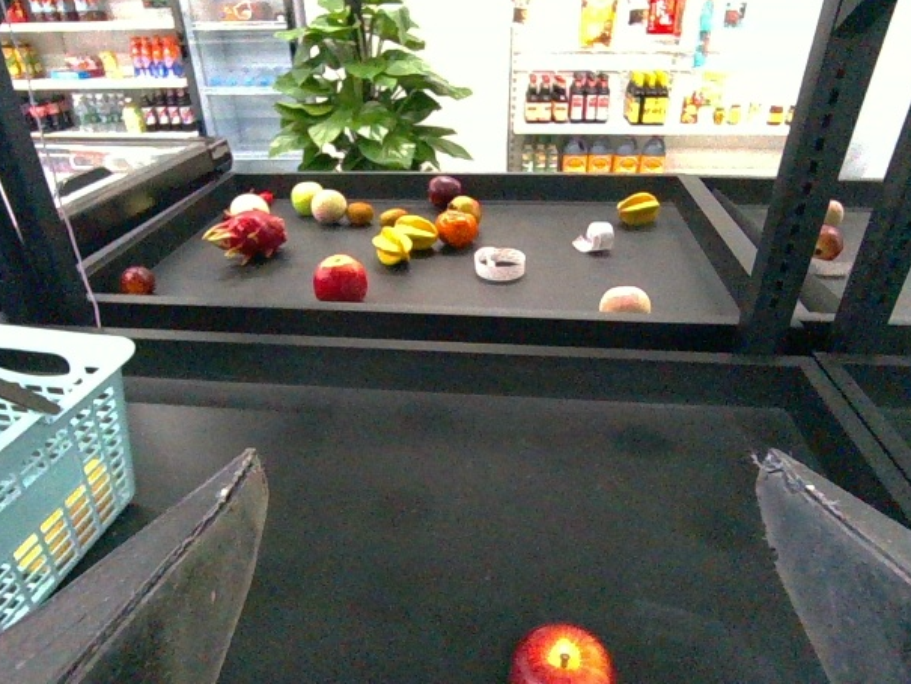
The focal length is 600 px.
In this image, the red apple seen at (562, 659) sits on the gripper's right.
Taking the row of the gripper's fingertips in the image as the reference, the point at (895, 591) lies below it.
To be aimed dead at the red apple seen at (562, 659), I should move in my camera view down.
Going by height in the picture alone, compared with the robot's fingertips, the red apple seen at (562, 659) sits lower.
